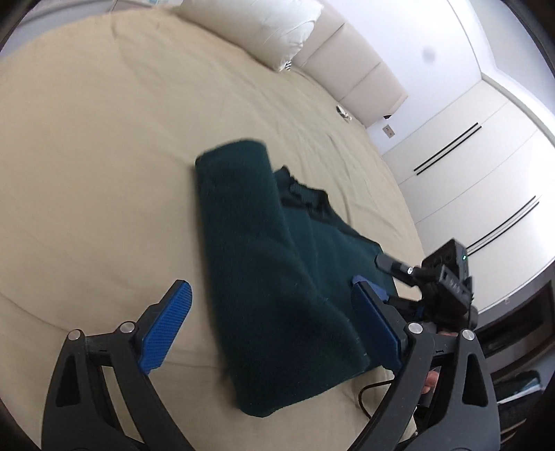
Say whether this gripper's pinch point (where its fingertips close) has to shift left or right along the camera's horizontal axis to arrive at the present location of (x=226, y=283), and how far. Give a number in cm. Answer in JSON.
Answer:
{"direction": "left", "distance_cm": 3.6}

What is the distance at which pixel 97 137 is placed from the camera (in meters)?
0.157

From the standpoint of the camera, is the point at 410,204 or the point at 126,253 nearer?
the point at 126,253

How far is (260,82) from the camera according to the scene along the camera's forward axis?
0.582 m

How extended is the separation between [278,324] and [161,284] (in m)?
0.096

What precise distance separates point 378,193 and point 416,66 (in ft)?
6.088

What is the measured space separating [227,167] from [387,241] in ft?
1.743

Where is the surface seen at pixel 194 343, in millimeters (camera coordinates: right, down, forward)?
(-60, 92, 141)

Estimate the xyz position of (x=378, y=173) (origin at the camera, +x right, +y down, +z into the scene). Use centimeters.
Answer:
(55.7, -26.1, 99.7)

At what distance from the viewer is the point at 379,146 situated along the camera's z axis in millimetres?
2214

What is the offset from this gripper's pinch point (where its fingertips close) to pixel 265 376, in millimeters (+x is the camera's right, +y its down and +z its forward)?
(-4, 79, 1)

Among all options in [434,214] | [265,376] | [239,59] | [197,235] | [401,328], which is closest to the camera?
[401,328]

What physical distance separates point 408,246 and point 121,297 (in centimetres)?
89.3

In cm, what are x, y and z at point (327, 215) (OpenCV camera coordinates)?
(9.6, -1.5, 36.0)

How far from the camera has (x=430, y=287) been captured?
0.183m

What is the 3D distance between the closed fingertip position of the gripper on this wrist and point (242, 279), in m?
0.045

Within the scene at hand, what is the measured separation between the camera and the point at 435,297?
0.184 metres

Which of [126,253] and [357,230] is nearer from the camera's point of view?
[126,253]

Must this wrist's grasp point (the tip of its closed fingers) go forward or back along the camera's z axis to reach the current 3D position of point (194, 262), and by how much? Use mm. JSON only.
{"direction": "forward", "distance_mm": 49}

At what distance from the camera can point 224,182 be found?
20.5cm

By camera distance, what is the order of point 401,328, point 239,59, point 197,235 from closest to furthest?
point 401,328, point 197,235, point 239,59

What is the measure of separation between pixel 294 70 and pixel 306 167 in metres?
1.147

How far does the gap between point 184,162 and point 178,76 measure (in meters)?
0.232

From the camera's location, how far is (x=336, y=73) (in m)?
1.345

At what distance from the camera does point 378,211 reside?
0.635m

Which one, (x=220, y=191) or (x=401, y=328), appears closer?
(x=401, y=328)

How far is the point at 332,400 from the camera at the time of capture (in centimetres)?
18.5
